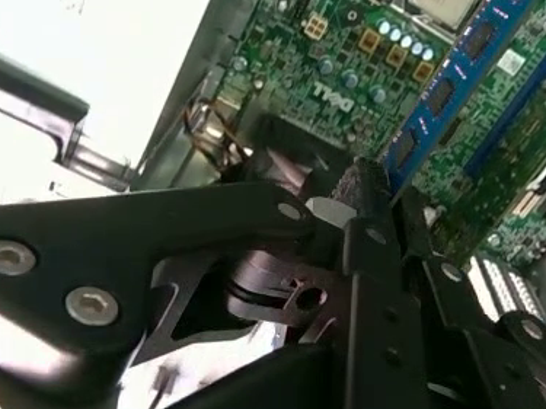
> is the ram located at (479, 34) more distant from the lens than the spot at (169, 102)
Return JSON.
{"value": false}
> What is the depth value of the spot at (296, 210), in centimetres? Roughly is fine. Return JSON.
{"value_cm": 12}
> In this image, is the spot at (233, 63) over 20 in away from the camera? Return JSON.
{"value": false}
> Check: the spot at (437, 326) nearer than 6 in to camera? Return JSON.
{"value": true}
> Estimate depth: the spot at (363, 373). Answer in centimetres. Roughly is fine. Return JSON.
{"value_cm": 8}
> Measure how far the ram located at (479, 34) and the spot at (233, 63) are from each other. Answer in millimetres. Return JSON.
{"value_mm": 212}
